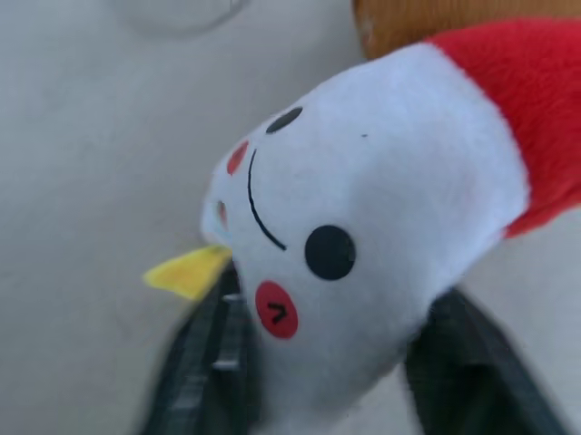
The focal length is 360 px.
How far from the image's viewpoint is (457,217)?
0.203 ft

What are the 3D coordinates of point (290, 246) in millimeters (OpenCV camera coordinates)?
(1, 5, 69)

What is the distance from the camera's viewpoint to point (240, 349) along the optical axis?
0.202 feet

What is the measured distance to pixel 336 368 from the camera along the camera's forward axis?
69 mm

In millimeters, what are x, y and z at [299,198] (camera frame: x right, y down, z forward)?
(3, -4, 71)

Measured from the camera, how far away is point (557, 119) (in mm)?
64

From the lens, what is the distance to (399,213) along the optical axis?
2.41 inches

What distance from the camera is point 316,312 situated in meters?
0.07

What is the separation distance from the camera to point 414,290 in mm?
62

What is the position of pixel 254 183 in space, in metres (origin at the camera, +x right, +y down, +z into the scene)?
(-0.008, -0.009, 0.091)

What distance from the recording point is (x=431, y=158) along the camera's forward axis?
0.205ft

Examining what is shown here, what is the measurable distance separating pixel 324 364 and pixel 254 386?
0.053 ft

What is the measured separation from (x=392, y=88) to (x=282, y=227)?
0.04 m

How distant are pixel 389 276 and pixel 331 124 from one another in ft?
0.11

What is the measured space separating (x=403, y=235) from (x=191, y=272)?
0.180 ft

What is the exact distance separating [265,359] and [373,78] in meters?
0.06

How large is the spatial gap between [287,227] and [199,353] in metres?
0.03

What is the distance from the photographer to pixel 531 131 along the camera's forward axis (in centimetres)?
6.5
